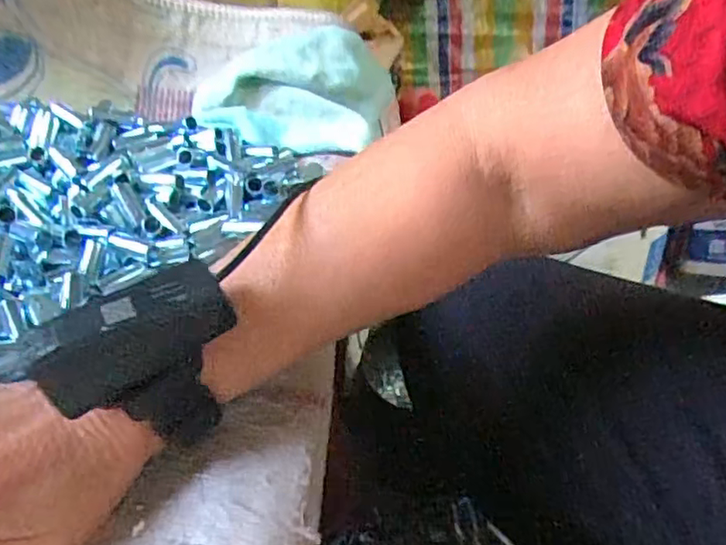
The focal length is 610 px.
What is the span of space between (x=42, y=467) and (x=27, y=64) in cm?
43.9

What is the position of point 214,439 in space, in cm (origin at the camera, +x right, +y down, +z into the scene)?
(-6.8, 7.6, 27.6)

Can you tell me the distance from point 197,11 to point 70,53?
0.429 feet

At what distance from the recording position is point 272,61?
57.2 cm

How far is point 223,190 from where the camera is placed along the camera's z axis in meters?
0.46

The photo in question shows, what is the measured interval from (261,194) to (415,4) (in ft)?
2.89

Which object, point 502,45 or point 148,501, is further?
point 502,45

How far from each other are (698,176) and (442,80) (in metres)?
1.24

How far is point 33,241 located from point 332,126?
27.3 centimetres

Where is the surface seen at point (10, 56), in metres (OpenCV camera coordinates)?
(-0.304, -0.187, 0.522)

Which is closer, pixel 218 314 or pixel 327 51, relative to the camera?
pixel 218 314

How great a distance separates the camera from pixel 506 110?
9.99 inches

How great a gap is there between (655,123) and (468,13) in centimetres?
114.5

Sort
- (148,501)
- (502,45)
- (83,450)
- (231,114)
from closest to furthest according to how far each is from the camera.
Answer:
(83,450) → (148,501) → (231,114) → (502,45)

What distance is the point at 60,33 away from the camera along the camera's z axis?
54.4 cm

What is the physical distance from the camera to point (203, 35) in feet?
1.97

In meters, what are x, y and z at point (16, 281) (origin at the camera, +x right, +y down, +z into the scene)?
(-0.224, 0.006, 0.392)

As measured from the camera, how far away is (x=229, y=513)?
0.790 ft

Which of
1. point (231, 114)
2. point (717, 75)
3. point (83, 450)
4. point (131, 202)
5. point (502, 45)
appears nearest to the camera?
point (717, 75)

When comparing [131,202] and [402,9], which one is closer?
[131,202]

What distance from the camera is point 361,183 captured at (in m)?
0.27

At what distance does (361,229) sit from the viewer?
261mm

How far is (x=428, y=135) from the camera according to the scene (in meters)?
0.27
